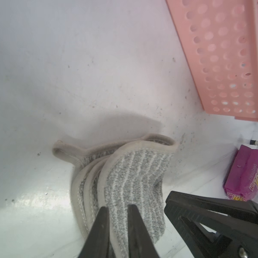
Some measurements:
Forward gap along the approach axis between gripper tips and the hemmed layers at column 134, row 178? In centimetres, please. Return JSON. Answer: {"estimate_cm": 5.2}
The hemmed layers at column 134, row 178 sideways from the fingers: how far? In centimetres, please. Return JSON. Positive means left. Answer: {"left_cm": -2.7}
